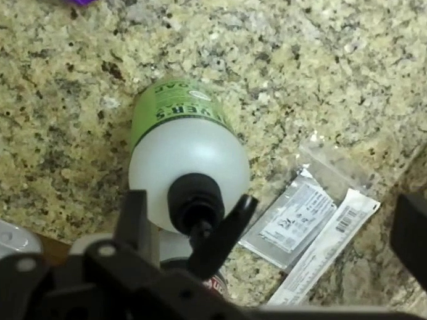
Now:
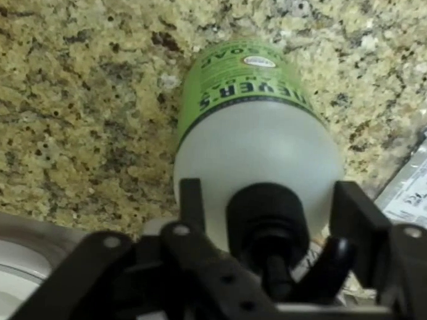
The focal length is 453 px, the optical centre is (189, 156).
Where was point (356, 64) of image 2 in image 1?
[253, 112]
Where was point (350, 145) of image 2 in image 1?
hidden
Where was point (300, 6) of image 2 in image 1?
[217, 62]
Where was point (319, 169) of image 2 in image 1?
[216, 171]
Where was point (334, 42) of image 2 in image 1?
[239, 93]
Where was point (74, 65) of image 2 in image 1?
[33, 75]
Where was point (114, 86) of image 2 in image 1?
[63, 98]
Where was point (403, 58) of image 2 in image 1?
[286, 113]
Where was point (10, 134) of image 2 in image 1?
out of view
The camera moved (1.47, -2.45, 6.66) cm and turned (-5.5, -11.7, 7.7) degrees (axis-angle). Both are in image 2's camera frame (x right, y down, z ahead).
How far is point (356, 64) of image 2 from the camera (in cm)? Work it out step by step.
Same point in image 1: (253, 112)
Lens distortion: small
Without the rotation = (253, 112) rotated by (5.5, 11.7, -7.7) degrees = (343, 49)
Parallax in y = 49 - 64 = -15 px
Pixels from centre = 49 - 156 = -107 px
Depth = (focal length × move down - pixels from centre × move ahead) / parallax = (453 × (-2.45) - (-107) × 6.66) / (-15) = (-1109.85 - (-712.62)) / (-15) = -397.23 / (-15) = 26.5 cm
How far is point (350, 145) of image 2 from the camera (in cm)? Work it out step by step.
Same point in image 1: hidden, so can't triangulate
Depth ≈ 29.4 cm
